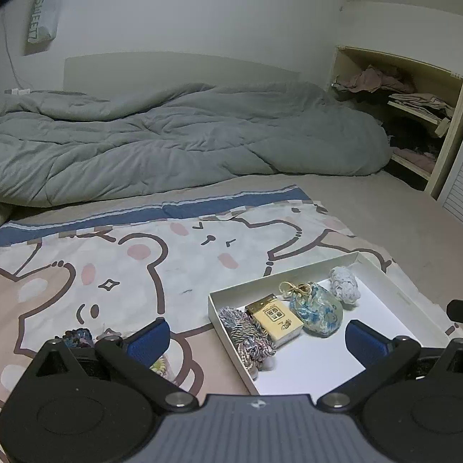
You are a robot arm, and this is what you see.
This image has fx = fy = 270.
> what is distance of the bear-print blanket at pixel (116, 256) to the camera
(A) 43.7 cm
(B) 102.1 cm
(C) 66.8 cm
A
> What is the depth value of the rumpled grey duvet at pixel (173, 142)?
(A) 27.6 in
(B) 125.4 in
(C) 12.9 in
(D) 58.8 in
A
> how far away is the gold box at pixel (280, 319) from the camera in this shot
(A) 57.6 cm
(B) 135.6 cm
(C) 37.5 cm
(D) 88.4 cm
C
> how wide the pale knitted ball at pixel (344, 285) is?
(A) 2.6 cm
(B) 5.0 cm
B
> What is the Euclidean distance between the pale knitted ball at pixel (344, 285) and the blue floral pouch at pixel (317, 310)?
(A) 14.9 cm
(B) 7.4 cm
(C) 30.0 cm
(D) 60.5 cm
B
